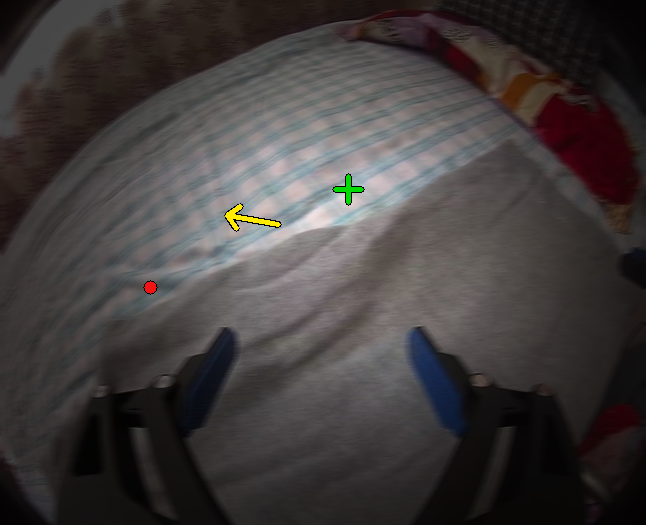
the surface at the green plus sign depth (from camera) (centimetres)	21
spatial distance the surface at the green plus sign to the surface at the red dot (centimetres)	20
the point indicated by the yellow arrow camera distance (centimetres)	21
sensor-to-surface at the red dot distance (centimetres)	19
